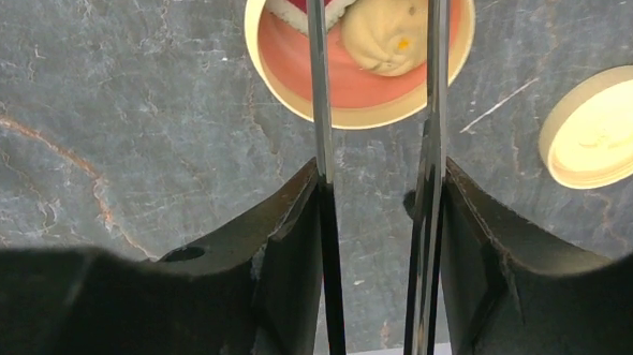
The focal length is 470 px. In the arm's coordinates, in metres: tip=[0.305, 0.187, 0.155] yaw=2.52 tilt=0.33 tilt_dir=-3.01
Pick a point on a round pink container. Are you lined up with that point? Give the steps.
Round pink container: pixel (288, 84)
Going straight down, the gripper lands at: (327, 7)
Gap right in the picture ≈ -0.026 m
Gap up in the picture ≈ -0.038 m
Picture right, in the arm's axes = (cos(yaw), sin(yaw)) = (cos(2.52), sin(2.52)) = (-0.813, 0.582)
Picture up, in the arm's axes = (-sin(yaw), cos(yaw)) = (-0.582, -0.813)
Move = gap right × picture right + gap up × picture up = -0.026 × (-0.813, 0.582) + (-0.038) × (-0.582, -0.813) = (0.043, 0.016) m
Goal = tip + move = (0.305, 0.187) + (0.043, 0.016) = (0.348, 0.203) m
Distance to move = √(0.043² + 0.016²) = 0.046 m
Lined up (within 0.02 m)? 0.046 ≥ 0.02, so no
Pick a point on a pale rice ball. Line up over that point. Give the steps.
Pale rice ball: pixel (389, 25)
Going straight down, the gripper lands at: (327, 7)
Gap right in the picture ≈ 0.031 m
Gap up in the picture ≈ -0.009 m
Picture right, in the arm's axes = (cos(yaw), sin(yaw)) = (cos(2.52), sin(2.52)) = (-0.813, 0.582)
Picture up, in the arm's axes = (-sin(yaw), cos(yaw)) = (-0.582, -0.813)
Move = gap right × picture right + gap up × picture up = 0.031 × (-0.813, 0.582) + (-0.009) × (-0.582, -0.813) = (-0.020, 0.025) m
Goal = tip + move = (0.305, 0.187) + (-0.020, 0.025) = (0.285, 0.212) m
Distance to move = √((-0.020)² + 0.025²) = 0.032 m
Already lined up (within 0.02 m)? 0.032 ≥ 0.02, so no
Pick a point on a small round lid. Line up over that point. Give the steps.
Small round lid: pixel (609, 127)
Going straight down, the gripper lands at: (327, 7)
Gap right in the picture ≈ 0.227 m
Gap up in the picture ≈ -0.141 m
Picture right, in the arm's axes = (cos(yaw), sin(yaw)) = (cos(2.52), sin(2.52)) = (-0.813, 0.582)
Picture up, in the arm's axes = (-sin(yaw), cos(yaw)) = (-0.582, -0.813)
Move = gap right × picture right + gap up × picture up = 0.227 × (-0.813, 0.582) + (-0.141) × (-0.582, -0.813) = (-0.102, 0.247) m
Goal = tip + move = (0.305, 0.187) + (-0.102, 0.247) = (0.203, 0.434) m
Distance to move = √((-0.102)² + 0.247²) = 0.267 m
Already lined up (within 0.02 m)? 0.267 ≥ 0.02, so no
